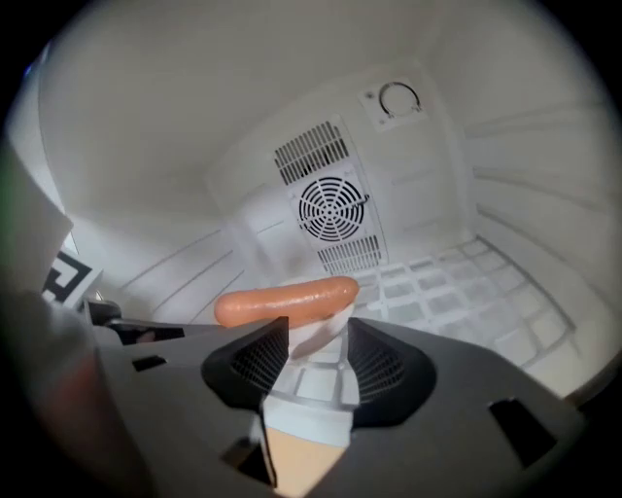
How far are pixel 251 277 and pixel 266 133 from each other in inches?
8.87

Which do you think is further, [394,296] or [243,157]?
[243,157]

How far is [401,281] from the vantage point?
0.14 metres

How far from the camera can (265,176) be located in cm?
17.7

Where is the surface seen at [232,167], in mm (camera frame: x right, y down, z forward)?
(-117, -115, 178)

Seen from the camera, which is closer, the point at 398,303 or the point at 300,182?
the point at 398,303

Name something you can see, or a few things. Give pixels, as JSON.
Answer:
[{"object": "wire shelf", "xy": [466, 293]}, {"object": "sausage plate", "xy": [326, 336]}]

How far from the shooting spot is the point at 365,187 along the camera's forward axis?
0.509 feet

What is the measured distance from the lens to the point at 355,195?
0.15m

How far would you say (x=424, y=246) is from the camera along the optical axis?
0.17 meters

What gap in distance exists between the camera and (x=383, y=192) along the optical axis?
0.15 meters

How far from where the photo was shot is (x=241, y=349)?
2.11 inches

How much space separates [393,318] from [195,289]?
22.4cm

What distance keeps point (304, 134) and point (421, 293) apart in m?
0.21

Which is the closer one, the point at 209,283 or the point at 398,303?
the point at 398,303

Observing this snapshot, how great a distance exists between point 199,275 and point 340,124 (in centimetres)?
25.1

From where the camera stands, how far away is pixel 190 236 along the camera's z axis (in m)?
0.16

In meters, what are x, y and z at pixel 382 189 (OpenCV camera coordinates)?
(0.077, -0.068, 0.153)
